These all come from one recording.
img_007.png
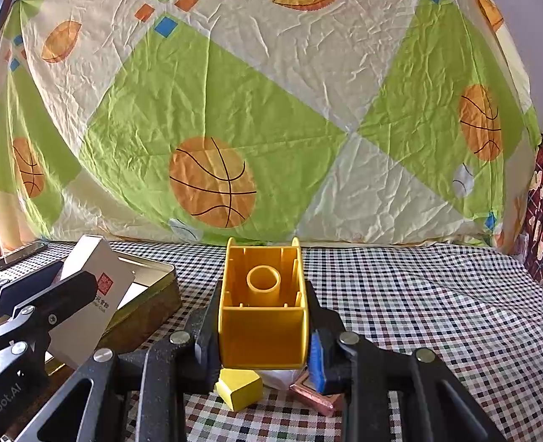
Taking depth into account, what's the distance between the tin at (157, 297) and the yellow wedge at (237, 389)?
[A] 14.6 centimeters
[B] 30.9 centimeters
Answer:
A
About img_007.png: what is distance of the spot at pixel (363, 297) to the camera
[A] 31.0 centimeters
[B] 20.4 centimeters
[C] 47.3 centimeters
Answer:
A
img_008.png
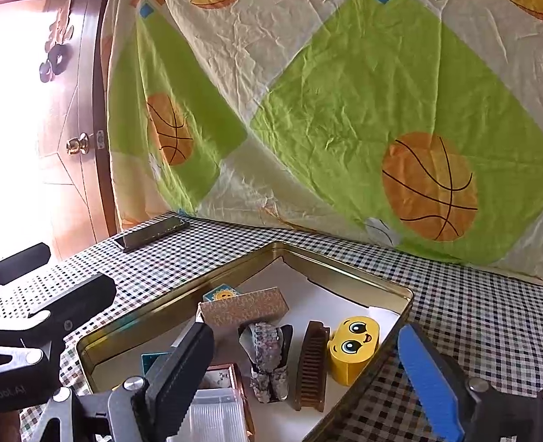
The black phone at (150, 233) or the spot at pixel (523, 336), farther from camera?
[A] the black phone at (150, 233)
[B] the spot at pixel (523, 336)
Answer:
A
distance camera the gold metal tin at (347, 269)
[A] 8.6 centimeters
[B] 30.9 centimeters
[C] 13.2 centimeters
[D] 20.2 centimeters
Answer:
B
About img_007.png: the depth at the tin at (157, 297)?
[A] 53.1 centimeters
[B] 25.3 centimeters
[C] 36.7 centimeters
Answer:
B
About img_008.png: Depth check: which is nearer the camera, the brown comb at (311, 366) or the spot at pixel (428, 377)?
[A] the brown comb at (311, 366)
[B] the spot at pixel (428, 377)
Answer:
B
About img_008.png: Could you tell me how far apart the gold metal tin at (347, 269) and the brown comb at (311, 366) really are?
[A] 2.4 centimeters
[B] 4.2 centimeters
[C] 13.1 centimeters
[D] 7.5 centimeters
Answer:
C
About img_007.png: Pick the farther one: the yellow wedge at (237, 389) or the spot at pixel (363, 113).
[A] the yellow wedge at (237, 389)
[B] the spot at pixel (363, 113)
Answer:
B
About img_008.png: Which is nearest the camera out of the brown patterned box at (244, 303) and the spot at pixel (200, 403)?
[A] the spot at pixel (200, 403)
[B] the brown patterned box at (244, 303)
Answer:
A
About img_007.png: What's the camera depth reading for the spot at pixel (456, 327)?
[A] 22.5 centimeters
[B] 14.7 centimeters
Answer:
A
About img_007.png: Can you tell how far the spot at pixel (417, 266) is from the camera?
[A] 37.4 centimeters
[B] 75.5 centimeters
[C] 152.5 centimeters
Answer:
A
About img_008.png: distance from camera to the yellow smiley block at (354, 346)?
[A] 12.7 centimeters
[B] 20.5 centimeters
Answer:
B
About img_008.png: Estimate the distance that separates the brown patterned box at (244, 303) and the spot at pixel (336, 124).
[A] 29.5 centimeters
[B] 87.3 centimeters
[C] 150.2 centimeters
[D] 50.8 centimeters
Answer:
A
